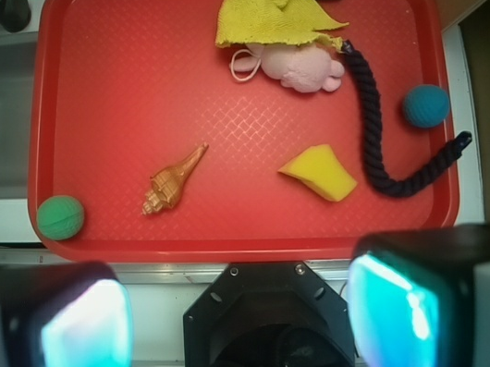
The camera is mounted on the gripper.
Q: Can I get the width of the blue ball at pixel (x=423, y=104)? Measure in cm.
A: 4.2 cm
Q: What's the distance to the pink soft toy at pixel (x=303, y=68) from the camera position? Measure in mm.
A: 277 mm
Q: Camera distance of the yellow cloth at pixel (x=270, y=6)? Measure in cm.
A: 28.0 cm
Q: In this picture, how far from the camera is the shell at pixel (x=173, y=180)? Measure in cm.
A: 27.8 cm
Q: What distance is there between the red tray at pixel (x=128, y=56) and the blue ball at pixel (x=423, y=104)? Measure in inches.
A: 11.4 in
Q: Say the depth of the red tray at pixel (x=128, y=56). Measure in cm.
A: 30.2 cm
